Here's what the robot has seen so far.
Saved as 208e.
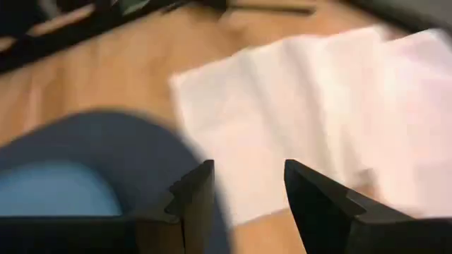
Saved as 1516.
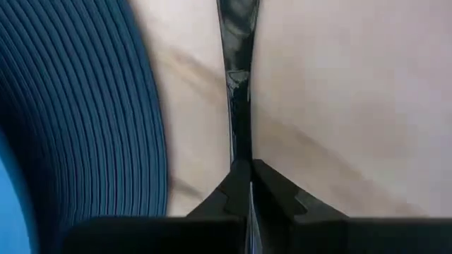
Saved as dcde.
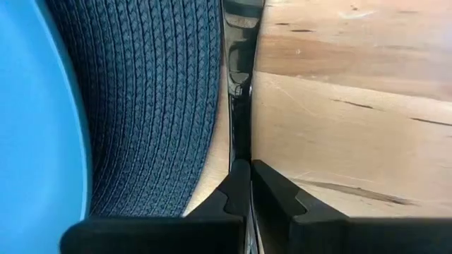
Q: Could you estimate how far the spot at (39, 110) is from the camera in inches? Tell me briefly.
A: About 4 inches from the camera.
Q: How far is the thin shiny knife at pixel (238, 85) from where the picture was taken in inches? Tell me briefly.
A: Maybe 4 inches.
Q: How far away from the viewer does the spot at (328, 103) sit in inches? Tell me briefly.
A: 4 inches.
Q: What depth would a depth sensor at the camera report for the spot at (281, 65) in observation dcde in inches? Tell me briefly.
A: It's about 4 inches away.
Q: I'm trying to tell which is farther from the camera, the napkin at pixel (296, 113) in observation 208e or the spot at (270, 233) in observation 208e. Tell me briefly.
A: Probably the napkin at pixel (296, 113) in observation 208e.
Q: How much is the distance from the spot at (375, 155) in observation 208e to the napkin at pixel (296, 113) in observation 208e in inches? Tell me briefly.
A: Somewhere around 4 inches.
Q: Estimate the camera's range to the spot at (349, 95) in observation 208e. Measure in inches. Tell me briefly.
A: 11 inches or so.
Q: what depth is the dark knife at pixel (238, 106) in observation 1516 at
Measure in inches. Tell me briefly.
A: The dark knife at pixel (238, 106) in observation 1516 sits about 4 inches away.
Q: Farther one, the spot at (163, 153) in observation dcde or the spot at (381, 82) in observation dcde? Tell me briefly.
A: The farther one is the spot at (163, 153) in observation dcde.
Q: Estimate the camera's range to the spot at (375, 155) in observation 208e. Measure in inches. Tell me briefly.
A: Close to 9 inches.
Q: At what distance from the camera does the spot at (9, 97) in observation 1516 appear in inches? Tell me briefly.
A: The spot at (9, 97) in observation 1516 sits about 5 inches away.
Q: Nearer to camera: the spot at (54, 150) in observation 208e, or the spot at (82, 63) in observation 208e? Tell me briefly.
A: The spot at (54, 150) in observation 208e, I think.
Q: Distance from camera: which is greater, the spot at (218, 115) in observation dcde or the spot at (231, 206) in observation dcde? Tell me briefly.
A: Farther: the spot at (218, 115) in observation dcde
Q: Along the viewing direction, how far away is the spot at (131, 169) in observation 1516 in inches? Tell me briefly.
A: Approximately 5 inches.
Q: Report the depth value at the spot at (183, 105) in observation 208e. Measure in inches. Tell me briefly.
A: It's 12 inches away.
